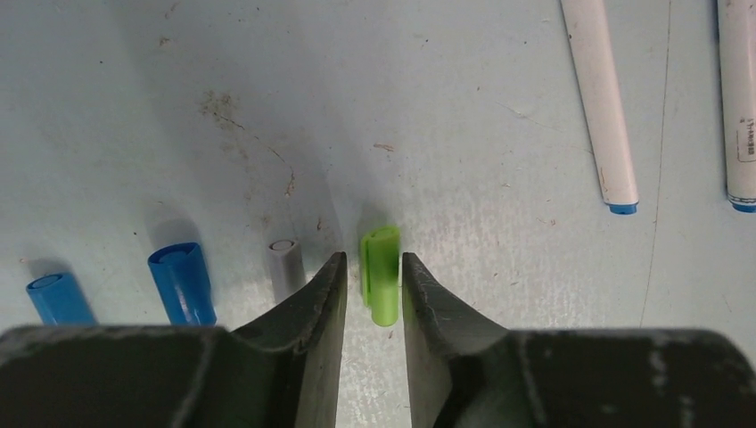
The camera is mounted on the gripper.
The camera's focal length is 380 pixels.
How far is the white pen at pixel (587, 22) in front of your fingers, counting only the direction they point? 52 mm
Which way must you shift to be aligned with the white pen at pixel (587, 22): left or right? Right
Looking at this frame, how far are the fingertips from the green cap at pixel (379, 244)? 9 mm
